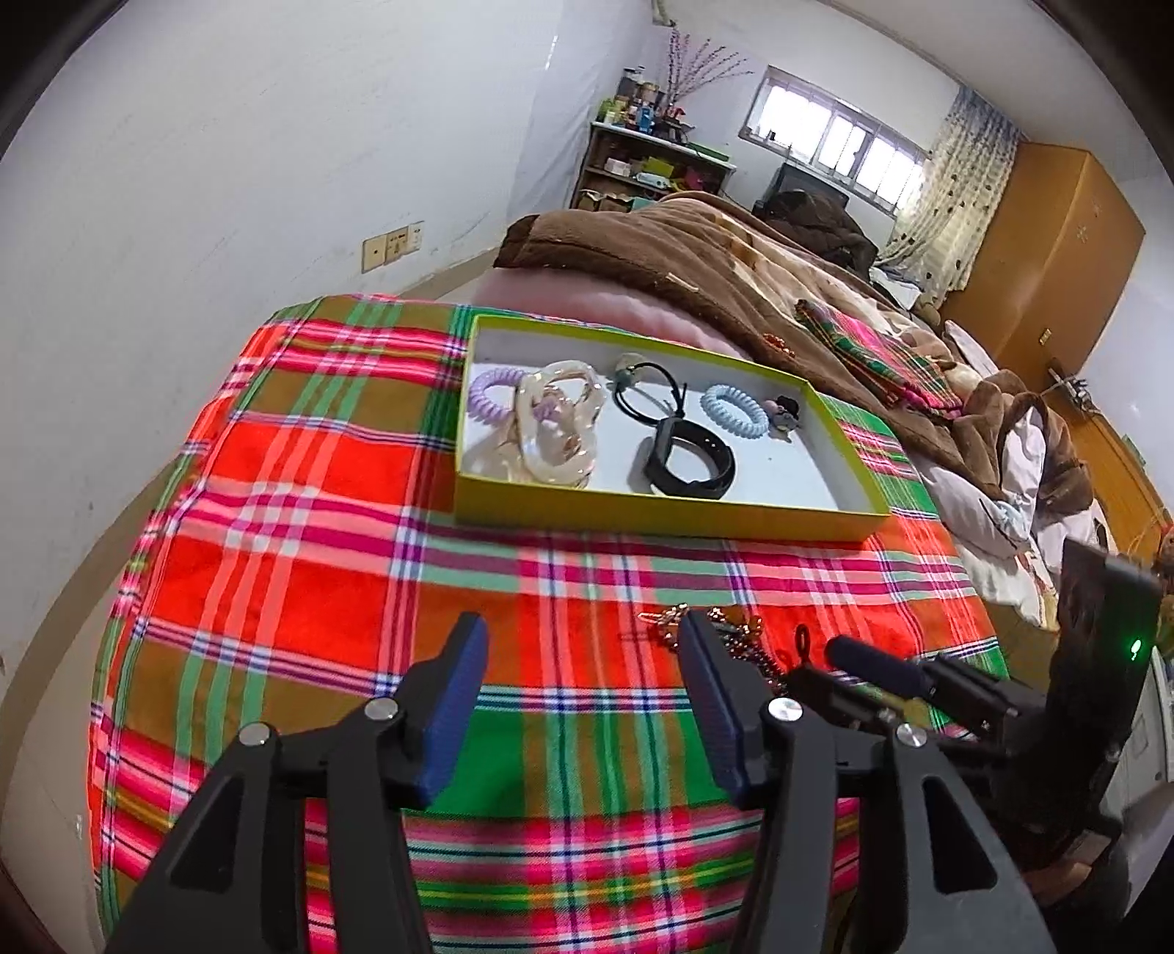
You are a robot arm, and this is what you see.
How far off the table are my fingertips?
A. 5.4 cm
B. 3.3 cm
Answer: A.
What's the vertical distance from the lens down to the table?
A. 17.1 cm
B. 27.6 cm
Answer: A.
